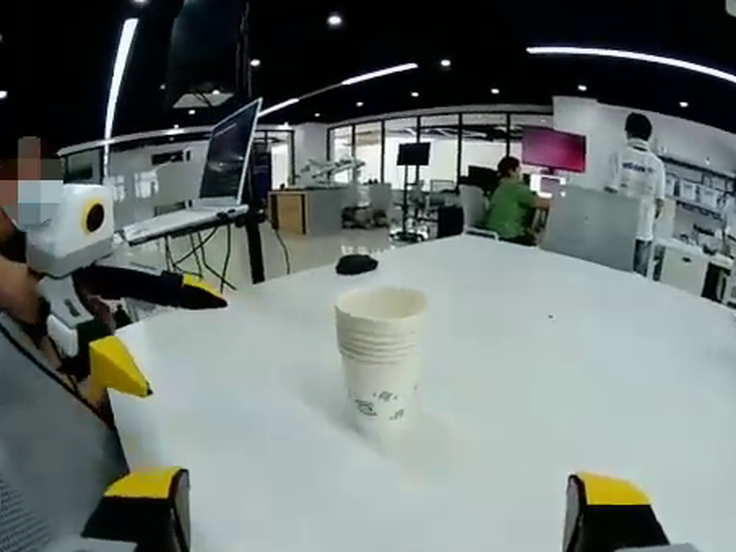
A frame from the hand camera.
(1) Is the point at (350, 525) set back farther from the camera than the point at (571, 122)? Return a boolean.
Solution: False
(2) distance camera the point at (597, 458)
(in metres) Digits only.
Solution: 0.22
(3) Depth reading at the point at (379, 148)? (in metres) Digits only.
Solution: 5.58
(4) If you measured straight from the point at (351, 215) to the point at (350, 525) with a ruler, what would you get? (in metres) Digits only.
Solution: 5.17
(5) Estimate the camera's range to the point at (502, 254). (in metres) Digits only.
Solution: 0.99
